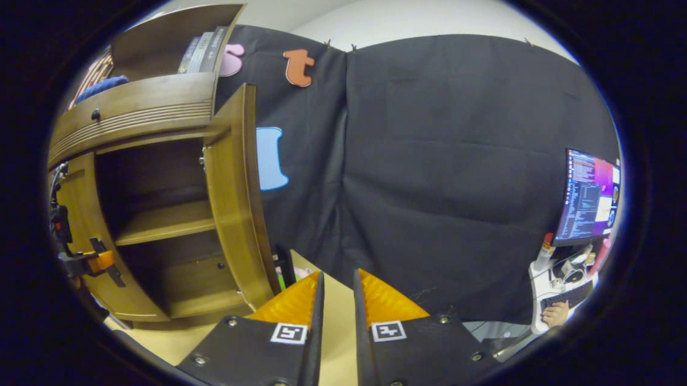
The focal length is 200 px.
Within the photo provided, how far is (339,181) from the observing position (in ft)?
3.52

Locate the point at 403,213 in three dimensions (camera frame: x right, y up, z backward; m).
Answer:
(0.267, -0.102, -0.829)

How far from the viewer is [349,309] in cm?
48.1

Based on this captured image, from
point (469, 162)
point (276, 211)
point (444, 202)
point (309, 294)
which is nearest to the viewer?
point (309, 294)

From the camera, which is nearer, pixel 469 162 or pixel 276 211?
pixel 469 162

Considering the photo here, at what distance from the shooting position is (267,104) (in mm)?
739

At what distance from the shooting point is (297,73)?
0.79 metres

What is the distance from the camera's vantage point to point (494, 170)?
0.54m

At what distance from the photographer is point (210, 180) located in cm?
27.4

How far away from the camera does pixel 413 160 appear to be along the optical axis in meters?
0.76

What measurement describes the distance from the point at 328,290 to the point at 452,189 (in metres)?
0.61

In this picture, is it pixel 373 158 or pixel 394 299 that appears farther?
pixel 373 158

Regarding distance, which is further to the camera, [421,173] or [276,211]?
[276,211]

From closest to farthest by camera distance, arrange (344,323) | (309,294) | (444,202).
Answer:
(309,294) < (344,323) < (444,202)

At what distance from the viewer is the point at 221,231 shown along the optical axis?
0.973 feet

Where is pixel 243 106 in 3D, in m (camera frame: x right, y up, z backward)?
(-0.070, 0.069, -0.111)

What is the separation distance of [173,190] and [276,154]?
1.558ft

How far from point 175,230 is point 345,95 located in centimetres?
107.5

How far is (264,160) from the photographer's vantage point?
2.522 ft

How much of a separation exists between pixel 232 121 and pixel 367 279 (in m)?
0.18

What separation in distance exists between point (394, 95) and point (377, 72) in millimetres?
213

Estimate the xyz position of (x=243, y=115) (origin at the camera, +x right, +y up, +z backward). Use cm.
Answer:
(-6.9, 6.1, -11.2)

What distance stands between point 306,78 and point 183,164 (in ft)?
2.48
